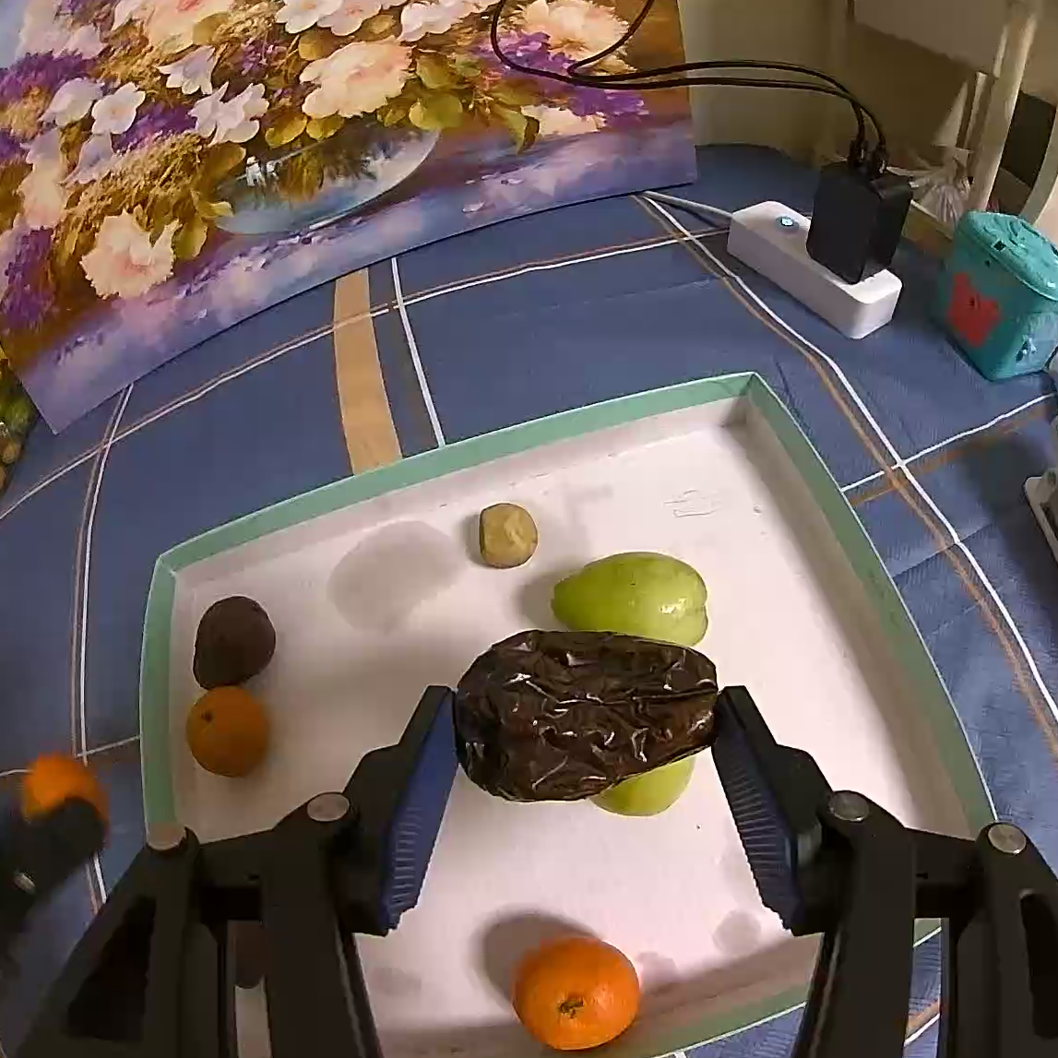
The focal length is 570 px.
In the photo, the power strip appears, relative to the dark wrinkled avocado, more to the right.
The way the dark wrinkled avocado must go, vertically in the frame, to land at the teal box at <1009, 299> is up.
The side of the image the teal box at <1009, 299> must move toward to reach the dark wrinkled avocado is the left.
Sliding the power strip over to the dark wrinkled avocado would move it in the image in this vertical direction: down.
